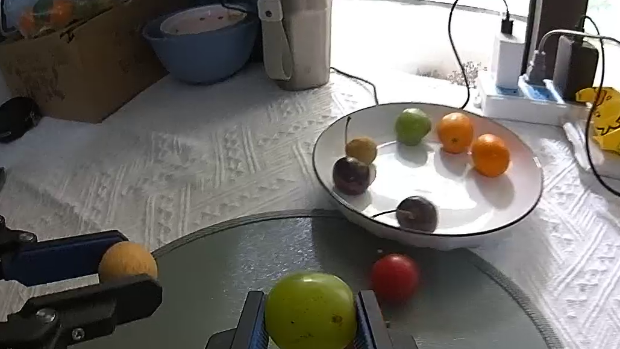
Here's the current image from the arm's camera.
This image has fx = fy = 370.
From the camera's view, which side of the red tomato at column 396, row 276 should you push, left or right, to slide it away from the small yellow fruit at column 125, row 260?
Left.

Does reaching the red tomato at column 396, row 276 with the camera take a longer move than reaching the small yellow fruit at column 125, row 260?
Yes.

If this photo were flipped left-to-right, would the red tomato at column 396, row 276 be to the right or left of the small yellow fruit at column 125, row 260?
Left.

Would the white plate at column 476, row 205 be left of centre in a horizontally flipped copy of this image?
Yes.

